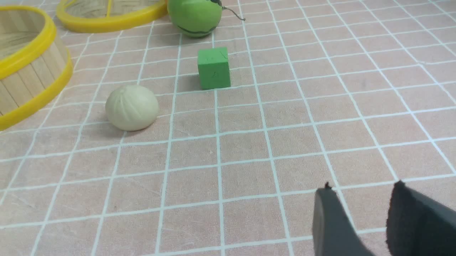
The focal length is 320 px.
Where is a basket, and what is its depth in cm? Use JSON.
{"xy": [87, 16], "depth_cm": 54.8}
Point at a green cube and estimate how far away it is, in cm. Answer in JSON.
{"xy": [212, 57], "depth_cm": 37.5}
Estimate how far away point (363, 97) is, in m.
0.352
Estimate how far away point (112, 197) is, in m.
0.283
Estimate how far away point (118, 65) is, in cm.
45.2
